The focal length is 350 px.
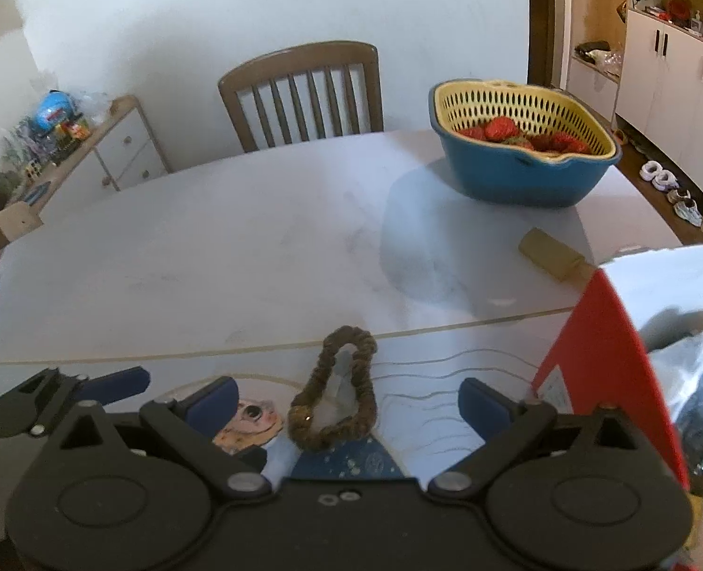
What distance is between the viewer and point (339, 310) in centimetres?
25.2

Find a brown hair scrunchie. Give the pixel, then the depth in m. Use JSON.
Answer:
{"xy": [333, 395], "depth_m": 0.208}

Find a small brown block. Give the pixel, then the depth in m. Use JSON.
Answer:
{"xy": [552, 256], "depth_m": 0.242}

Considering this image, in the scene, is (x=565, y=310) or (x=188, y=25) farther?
(x=188, y=25)

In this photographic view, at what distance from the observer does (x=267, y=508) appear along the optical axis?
0.048 m

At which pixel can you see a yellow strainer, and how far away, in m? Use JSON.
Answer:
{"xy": [523, 138], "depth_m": 0.277}

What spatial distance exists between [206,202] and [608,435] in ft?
1.353

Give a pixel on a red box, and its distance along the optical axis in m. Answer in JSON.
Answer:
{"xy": [608, 345], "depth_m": 0.107}

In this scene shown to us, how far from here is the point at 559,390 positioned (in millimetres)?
151

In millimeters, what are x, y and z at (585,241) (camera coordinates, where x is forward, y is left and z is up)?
(259, -207, 41)

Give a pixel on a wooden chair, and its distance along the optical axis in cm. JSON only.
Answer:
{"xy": [307, 96], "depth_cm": 93.8}

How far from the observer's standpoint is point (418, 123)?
1066 millimetres

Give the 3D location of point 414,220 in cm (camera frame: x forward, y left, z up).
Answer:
(30.2, -5.5, 5.8)

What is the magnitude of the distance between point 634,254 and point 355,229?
0.229m

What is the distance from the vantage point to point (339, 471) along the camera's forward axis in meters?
0.178

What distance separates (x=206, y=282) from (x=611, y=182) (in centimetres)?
44.2

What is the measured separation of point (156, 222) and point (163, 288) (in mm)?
126

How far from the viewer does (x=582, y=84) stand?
188.3 centimetres

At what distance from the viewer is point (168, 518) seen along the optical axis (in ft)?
0.132

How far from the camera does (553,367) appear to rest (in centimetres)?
15.6

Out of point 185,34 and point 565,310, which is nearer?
point 565,310

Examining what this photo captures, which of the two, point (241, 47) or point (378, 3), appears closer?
point (378, 3)
